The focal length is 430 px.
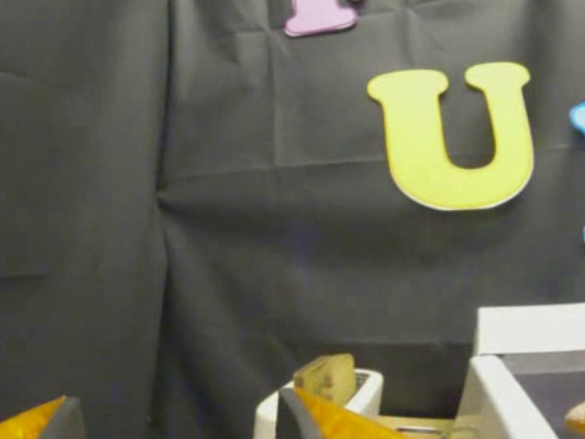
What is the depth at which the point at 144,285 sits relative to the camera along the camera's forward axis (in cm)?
84.9

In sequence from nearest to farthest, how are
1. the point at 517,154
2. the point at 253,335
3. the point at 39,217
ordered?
the point at 39,217 → the point at 517,154 → the point at 253,335

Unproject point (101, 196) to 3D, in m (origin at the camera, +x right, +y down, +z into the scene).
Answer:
(-0.370, -0.052, 0.766)

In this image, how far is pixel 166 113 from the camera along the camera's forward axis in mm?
984

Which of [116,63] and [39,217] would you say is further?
[116,63]

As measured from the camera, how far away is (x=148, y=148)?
90.3cm

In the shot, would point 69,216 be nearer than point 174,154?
Yes

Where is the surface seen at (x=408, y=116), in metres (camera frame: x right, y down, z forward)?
(0.253, -0.236, 0.848)

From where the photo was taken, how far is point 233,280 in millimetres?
901

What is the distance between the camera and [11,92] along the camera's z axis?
23.12 inches

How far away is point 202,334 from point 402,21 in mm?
944

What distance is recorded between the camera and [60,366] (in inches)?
24.85

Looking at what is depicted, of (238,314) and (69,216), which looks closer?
(69,216)

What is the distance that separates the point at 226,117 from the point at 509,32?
73.2 centimetres

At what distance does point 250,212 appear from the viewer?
2.964 ft

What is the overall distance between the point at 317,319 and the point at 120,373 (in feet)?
1.370

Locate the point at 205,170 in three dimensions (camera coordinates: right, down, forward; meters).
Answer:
(-0.194, -0.125, 0.937)

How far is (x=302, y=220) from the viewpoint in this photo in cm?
87.4

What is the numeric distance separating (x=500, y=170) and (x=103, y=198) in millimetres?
798

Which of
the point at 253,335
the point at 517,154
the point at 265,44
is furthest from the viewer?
the point at 265,44

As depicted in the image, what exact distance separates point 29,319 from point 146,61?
0.732 metres

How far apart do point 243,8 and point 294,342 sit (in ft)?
3.136

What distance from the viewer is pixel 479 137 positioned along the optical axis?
31.87 inches
